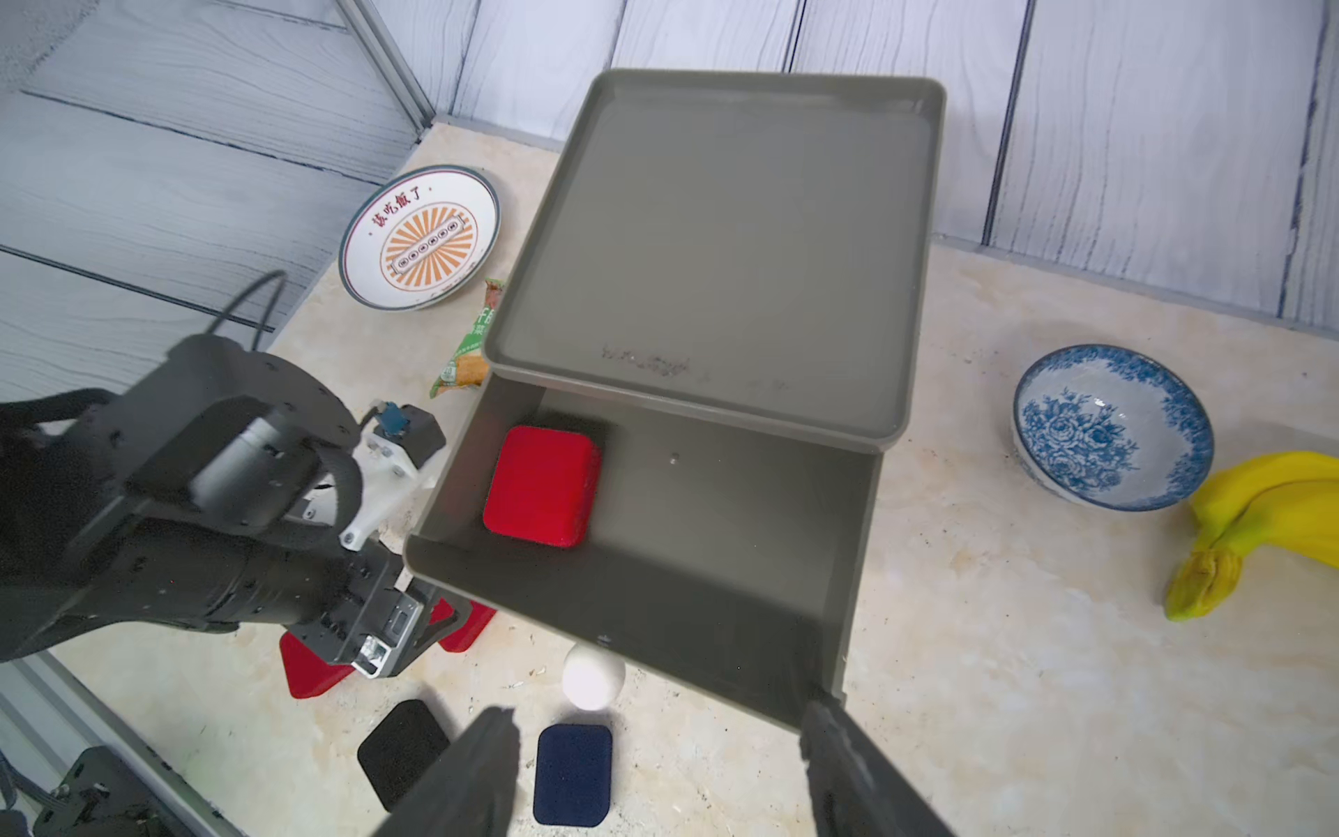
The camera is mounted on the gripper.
If you stood beside the camera facing the same way as the lens, which side is the round plate at <420, 236> on, left or right?
Answer:
left
Suppose the robot wants the round plate at <420, 236> to leave its view as fast as possible. Should it rotate the camera left or right?
Answer:
right
